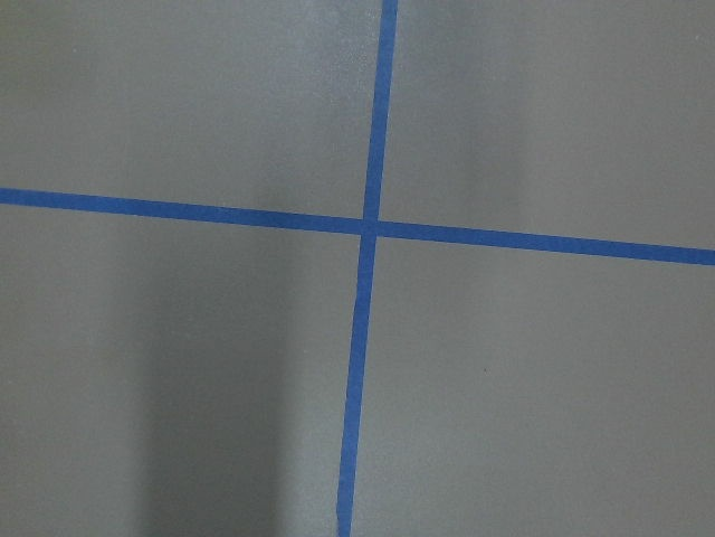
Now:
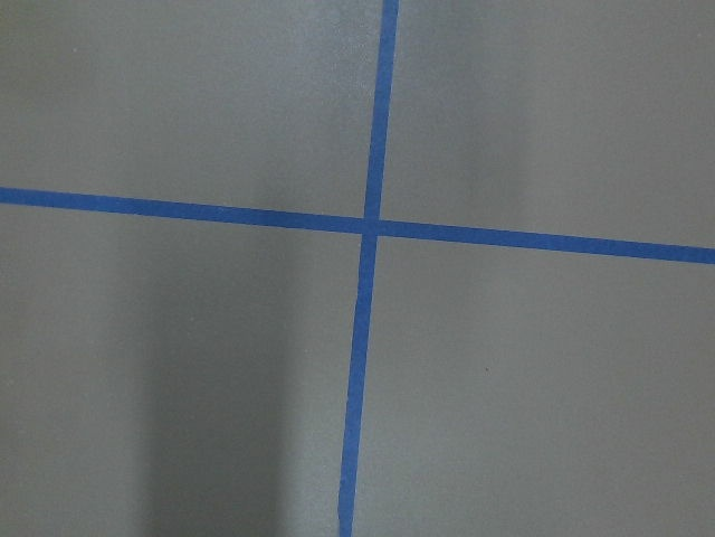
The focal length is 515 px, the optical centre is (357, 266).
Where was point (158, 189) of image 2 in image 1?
[157, 190]
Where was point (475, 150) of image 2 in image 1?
[474, 151]
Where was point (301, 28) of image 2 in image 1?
[300, 29]
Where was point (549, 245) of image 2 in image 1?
[547, 246]
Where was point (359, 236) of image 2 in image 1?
[358, 237]
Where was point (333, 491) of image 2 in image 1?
[332, 491]
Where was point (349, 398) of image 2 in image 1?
[347, 399]
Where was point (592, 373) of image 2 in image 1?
[590, 373]
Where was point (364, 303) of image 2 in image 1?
[363, 304]
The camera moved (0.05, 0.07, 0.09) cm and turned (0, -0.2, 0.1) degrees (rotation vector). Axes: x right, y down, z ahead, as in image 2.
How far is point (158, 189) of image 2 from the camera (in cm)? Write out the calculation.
Same point in image 1: (157, 190)
Lens distortion: small
With the camera's turn undone = (157, 190) rotated by (0, 0.2, -0.1) degrees = (159, 190)
Parallax in x = 159 − 158 = 1 px, too small to triangulate
Depth by eye ≈ 33.0 cm
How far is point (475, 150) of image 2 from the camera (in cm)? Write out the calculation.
Same point in image 1: (474, 151)
Lens distortion: small
With the camera's turn undone = (474, 151) rotated by (0, 0.2, -0.1) degrees = (476, 151)
Parallax in x = 476 − 475 = 1 px, too small to triangulate
Depth by eye ≈ 33.4 cm
